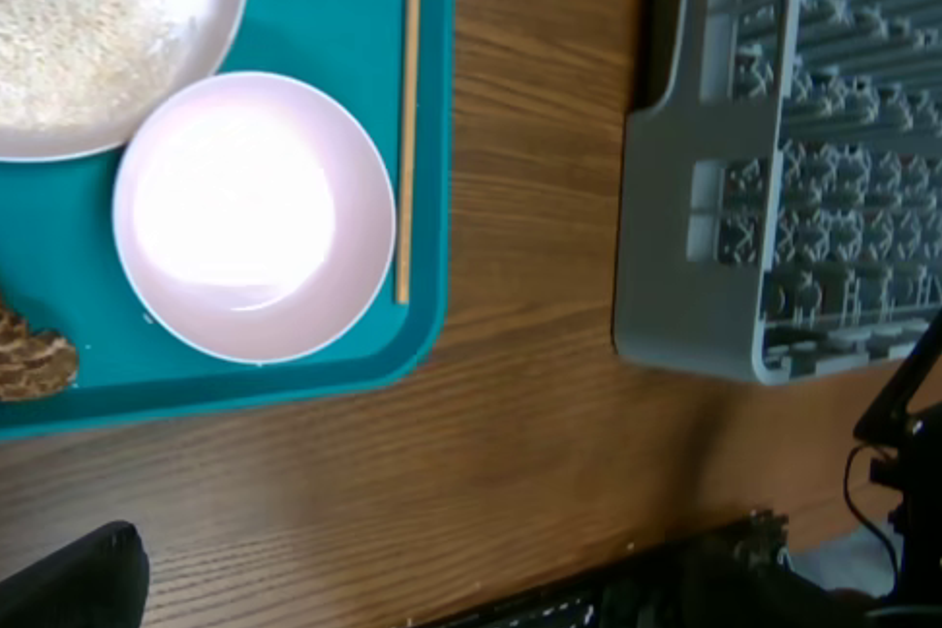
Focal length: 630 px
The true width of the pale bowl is 12 centimeters.
